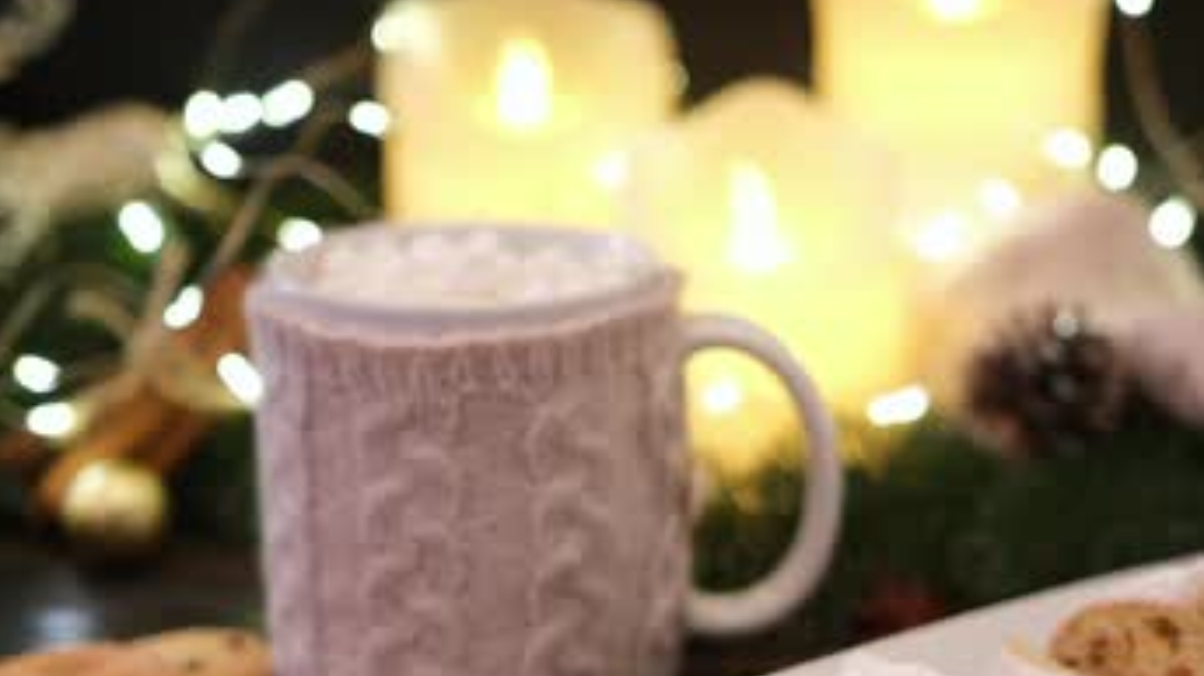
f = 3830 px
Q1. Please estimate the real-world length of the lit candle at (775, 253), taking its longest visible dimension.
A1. roughly 8.6 centimeters

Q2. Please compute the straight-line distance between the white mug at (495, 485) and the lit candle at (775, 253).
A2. roughly 16.3 centimeters

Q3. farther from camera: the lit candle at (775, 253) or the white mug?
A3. the lit candle

